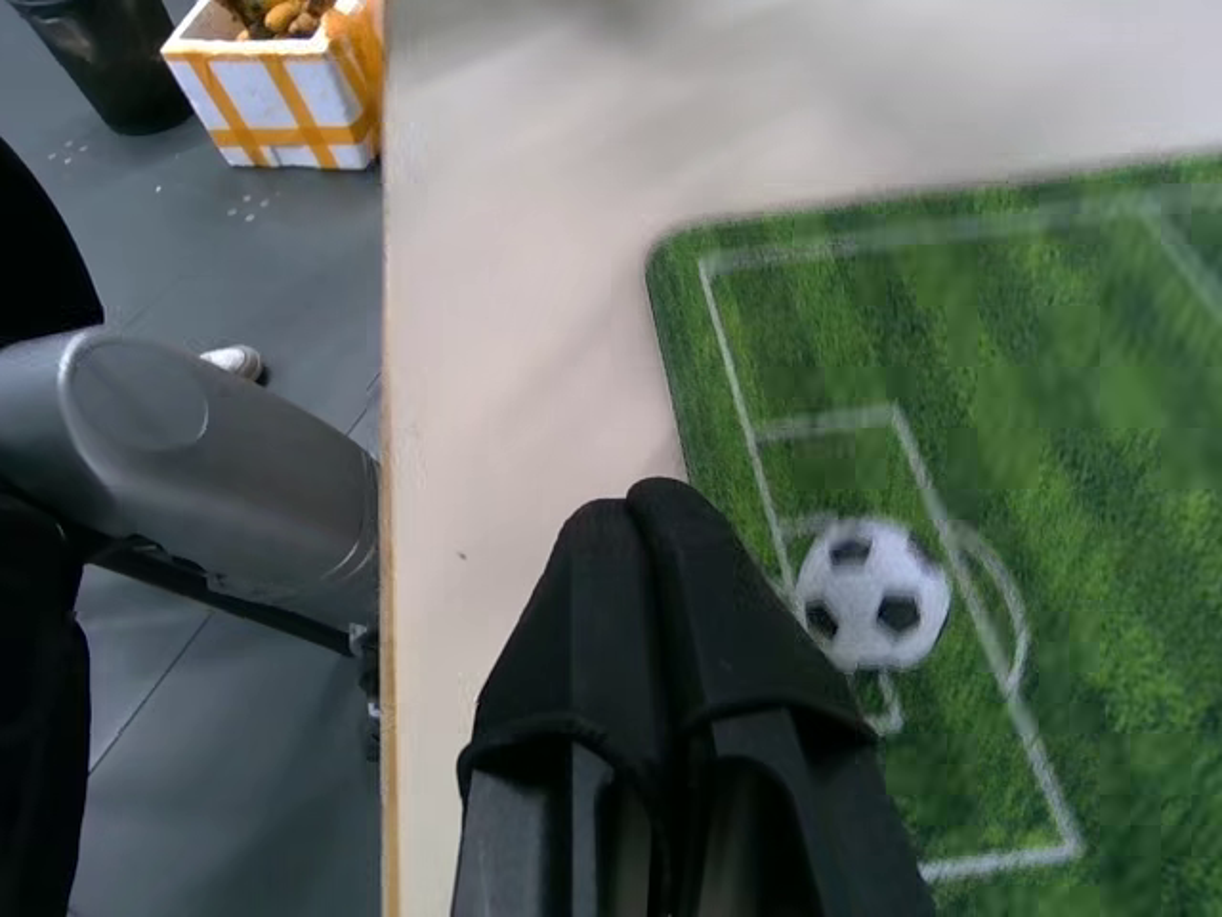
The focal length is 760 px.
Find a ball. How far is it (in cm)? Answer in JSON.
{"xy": [873, 595], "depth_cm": 12.7}
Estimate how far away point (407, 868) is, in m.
0.11
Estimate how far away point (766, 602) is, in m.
0.07
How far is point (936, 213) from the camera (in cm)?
17.3
